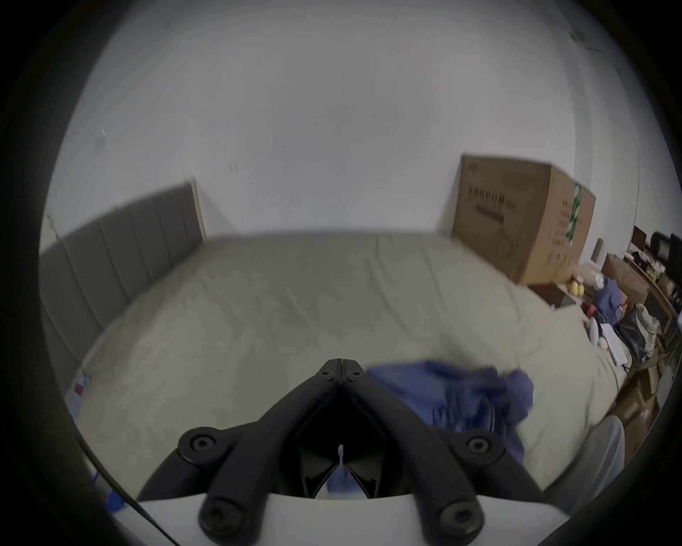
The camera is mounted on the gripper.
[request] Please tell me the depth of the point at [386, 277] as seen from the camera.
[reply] 63.9 cm
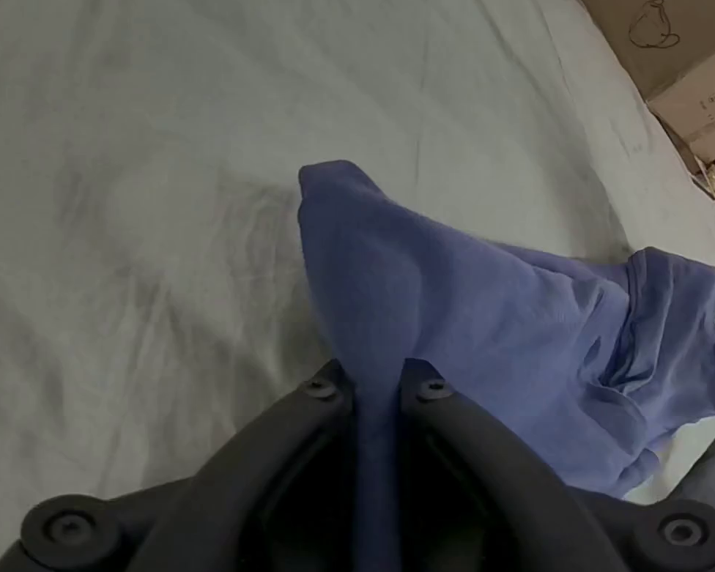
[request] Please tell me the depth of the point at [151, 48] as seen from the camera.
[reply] 15.8 cm
